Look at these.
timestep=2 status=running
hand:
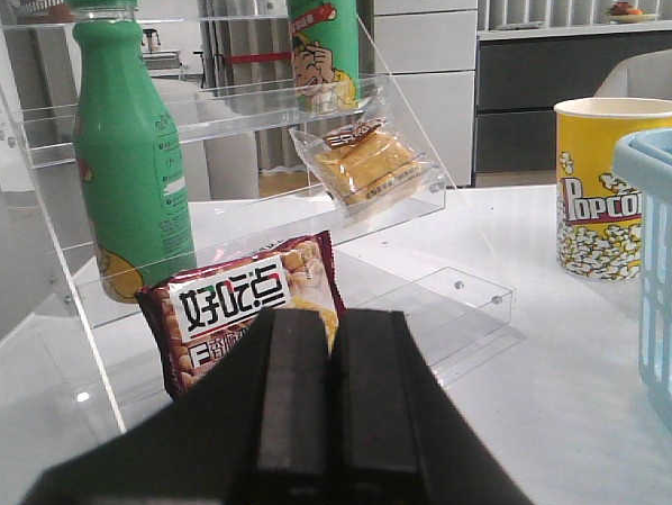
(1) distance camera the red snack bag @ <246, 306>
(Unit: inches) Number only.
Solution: 14.4
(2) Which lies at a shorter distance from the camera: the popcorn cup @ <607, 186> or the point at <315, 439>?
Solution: point at <315, 439>
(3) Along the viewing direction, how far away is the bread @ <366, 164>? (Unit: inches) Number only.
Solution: 19.4
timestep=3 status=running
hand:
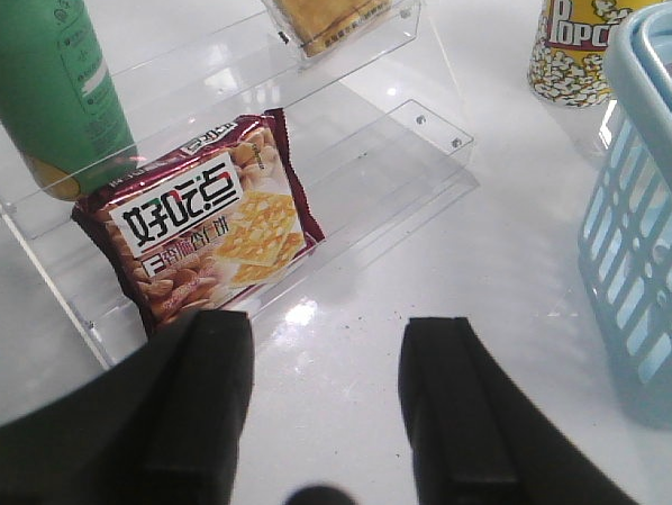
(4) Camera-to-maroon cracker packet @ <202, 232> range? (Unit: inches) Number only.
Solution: 14.0
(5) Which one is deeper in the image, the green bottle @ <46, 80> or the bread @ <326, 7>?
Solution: bread
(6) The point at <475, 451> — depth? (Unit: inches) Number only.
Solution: 3.0
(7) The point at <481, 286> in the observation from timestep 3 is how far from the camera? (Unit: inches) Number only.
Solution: 17.0
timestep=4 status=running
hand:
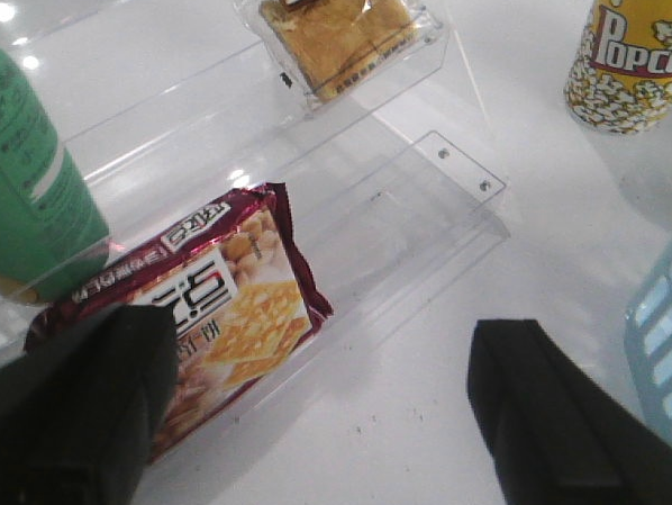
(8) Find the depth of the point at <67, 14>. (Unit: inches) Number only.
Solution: 23.5
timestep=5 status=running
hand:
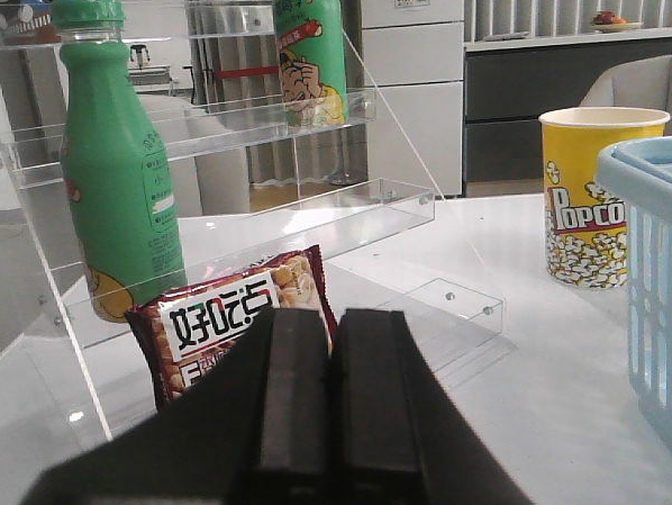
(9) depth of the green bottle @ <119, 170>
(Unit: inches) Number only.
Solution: 13.5
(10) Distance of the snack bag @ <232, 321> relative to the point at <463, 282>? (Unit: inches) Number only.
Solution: 13.6
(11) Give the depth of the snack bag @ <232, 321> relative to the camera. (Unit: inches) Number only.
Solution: 14.4
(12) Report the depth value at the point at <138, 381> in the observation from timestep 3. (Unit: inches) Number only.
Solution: 3.4
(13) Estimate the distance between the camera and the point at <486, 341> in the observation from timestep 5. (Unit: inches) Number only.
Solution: 20.4
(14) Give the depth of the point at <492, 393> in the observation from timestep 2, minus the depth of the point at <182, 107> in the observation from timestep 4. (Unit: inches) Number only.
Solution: -3.2
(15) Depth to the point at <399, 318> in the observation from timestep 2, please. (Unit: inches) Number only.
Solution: 4.5
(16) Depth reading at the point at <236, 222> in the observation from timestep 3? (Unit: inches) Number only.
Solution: 14.5
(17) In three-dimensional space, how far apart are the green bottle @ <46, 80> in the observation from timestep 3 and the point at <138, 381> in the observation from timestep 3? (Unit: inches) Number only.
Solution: 10.0
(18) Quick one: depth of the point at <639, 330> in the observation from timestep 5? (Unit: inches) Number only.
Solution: 15.4
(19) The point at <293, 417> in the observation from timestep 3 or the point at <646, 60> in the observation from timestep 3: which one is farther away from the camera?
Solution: point at <293, 417> in the observation from timestep 3
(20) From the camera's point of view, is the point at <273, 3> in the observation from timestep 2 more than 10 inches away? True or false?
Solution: true
